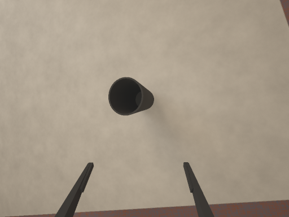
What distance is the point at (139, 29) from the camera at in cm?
40.0 centimetres
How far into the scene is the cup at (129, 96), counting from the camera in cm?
37.1 centimetres
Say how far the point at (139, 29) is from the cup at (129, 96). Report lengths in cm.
17.3 centimetres
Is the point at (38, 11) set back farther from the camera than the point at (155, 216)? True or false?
false
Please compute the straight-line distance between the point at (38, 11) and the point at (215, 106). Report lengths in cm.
60.3 centimetres
